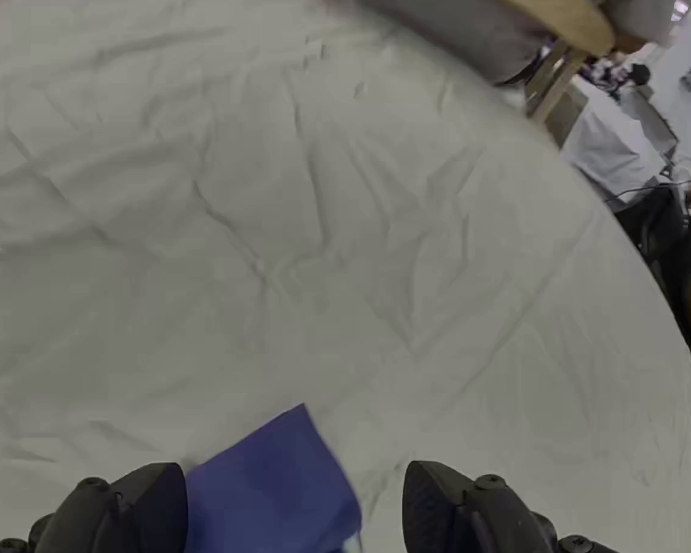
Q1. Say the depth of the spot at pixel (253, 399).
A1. Roughly 133 mm.

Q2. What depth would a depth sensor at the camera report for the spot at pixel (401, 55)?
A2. Maybe 376 mm.

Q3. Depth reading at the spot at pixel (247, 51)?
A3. Estimated at 267 mm.

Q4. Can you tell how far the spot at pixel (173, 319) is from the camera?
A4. I'd say 136 mm.

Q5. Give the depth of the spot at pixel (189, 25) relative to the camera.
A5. Looks like 271 mm.

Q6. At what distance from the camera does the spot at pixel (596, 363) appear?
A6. Its depth is about 235 mm.

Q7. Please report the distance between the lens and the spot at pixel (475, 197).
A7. That's 264 mm.

